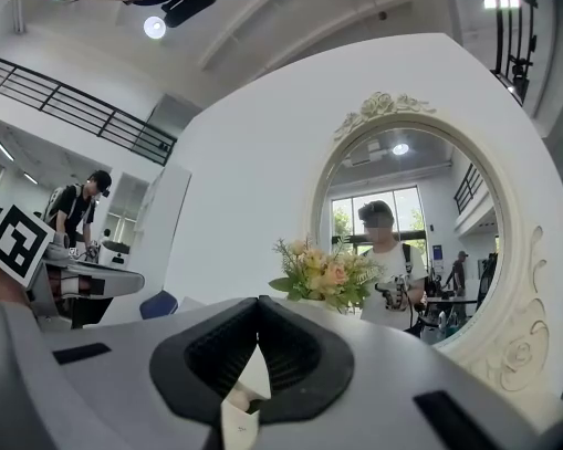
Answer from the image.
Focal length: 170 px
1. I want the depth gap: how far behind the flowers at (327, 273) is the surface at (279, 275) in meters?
0.25 meters
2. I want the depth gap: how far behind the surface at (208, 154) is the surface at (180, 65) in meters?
1.67 meters
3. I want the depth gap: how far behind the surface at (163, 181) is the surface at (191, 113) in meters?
2.46 meters
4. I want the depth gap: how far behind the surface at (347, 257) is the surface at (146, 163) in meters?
2.21 meters
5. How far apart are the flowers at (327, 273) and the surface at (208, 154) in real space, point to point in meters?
1.43 meters
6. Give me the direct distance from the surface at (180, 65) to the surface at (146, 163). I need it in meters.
3.29 meters
